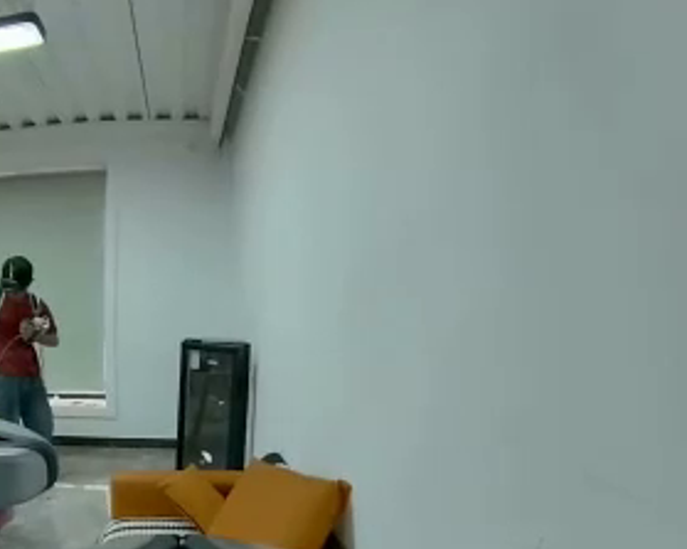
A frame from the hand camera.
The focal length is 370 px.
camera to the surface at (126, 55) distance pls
roughly 205.1 cm

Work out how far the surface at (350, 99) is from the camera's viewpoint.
roughly 99.5 cm

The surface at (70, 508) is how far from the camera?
roughly 144.7 cm

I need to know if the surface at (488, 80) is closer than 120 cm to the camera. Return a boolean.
true

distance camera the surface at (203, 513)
roughly 101.4 cm

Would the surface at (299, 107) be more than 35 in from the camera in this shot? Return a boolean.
true

